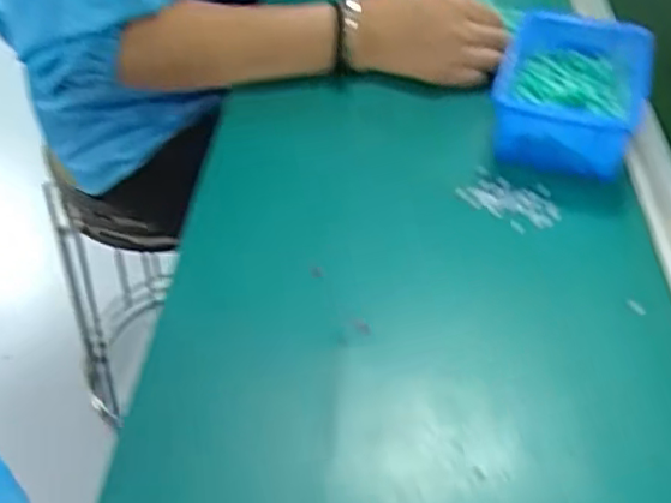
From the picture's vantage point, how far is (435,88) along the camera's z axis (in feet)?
2.04

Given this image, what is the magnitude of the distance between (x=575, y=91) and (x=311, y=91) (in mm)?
204

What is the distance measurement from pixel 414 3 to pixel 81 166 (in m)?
0.43

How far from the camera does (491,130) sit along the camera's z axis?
53.3cm

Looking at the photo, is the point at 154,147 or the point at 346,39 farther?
the point at 154,147

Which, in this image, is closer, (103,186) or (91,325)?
(103,186)

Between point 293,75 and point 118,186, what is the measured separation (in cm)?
30.9

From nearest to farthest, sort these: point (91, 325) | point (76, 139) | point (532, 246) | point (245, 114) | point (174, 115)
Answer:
point (532, 246) → point (245, 114) → point (174, 115) → point (76, 139) → point (91, 325)

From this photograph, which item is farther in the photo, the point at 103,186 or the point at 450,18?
the point at 103,186

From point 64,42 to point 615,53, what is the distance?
422 mm

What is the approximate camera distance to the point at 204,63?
56.6 centimetres

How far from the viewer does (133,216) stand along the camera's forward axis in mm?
872

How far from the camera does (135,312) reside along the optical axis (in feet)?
4.62

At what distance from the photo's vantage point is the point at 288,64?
0.61 meters

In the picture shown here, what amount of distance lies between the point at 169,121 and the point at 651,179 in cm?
44.8

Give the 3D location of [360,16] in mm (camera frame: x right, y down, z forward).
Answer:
(20, -185, 599)

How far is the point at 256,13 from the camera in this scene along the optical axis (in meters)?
0.59

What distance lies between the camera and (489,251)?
0.49 meters

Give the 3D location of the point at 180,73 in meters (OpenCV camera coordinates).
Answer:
(-0.120, -0.137, 0.591)

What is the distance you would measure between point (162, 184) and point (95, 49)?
25.3cm

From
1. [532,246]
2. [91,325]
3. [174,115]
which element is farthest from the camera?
[91,325]

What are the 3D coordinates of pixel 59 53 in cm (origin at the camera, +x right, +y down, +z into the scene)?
(-21.7, -15.5, 60.0)

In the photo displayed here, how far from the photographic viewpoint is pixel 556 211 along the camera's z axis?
0.51m
